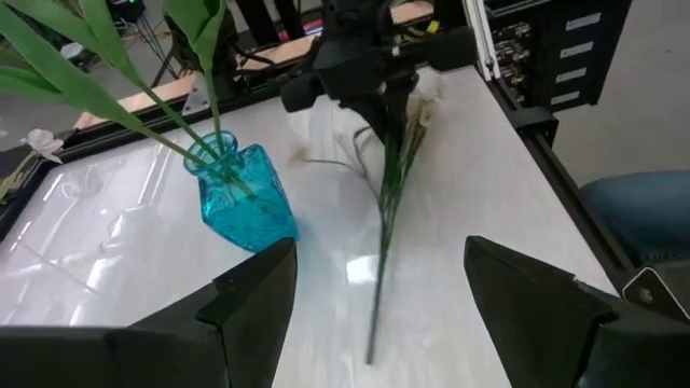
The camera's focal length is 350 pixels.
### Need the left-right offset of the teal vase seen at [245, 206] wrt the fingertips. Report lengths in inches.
left 3.8 in

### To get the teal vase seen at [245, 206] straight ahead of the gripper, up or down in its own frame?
down

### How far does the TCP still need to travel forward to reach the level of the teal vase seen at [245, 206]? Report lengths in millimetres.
173 mm

